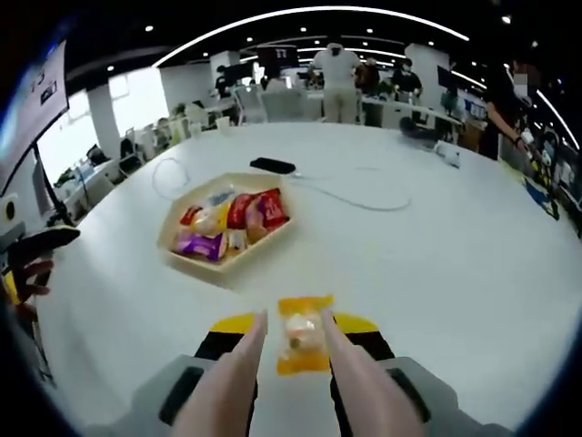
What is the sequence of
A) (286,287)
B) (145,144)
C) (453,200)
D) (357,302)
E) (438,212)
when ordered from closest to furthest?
1. (357,302)
2. (286,287)
3. (438,212)
4. (453,200)
5. (145,144)

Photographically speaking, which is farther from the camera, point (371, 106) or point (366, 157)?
point (371, 106)

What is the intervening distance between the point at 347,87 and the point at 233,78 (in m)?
2.646

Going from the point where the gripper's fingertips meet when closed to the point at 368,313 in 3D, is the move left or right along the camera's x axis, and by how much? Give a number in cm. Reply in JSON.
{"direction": "right", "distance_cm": 6.0}

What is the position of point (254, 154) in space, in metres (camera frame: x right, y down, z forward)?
(-0.111, -0.195, 0.498)

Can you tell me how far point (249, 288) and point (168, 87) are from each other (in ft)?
19.854

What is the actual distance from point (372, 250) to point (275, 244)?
12.0cm

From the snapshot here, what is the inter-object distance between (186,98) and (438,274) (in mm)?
6305

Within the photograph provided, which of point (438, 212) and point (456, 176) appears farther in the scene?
point (456, 176)

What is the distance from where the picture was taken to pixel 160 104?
11.299 feet

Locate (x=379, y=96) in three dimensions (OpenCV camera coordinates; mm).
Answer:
(1215, -1847, 2104)

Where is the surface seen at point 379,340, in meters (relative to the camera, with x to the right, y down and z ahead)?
(0.039, 0.053, 0.072)

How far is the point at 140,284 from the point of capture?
0.196 metres

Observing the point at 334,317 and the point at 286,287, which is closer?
the point at 334,317

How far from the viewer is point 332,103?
1814mm

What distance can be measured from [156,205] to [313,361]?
1.383 feet

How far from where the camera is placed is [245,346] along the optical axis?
63mm

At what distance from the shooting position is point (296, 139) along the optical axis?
0.569m

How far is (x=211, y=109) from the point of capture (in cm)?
281.2

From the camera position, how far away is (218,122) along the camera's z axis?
68.0cm

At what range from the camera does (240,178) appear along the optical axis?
1.086 ft

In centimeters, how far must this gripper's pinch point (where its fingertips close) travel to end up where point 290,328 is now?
4.0

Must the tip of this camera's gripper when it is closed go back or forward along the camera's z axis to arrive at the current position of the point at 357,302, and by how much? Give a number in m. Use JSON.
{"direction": "forward", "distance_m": 0.045}

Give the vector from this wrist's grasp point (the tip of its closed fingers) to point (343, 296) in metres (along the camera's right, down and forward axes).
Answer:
(0.037, 0.016, 0.052)

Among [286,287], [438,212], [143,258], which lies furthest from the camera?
[438,212]

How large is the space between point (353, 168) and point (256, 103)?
6.366 ft

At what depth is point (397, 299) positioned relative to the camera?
167 millimetres
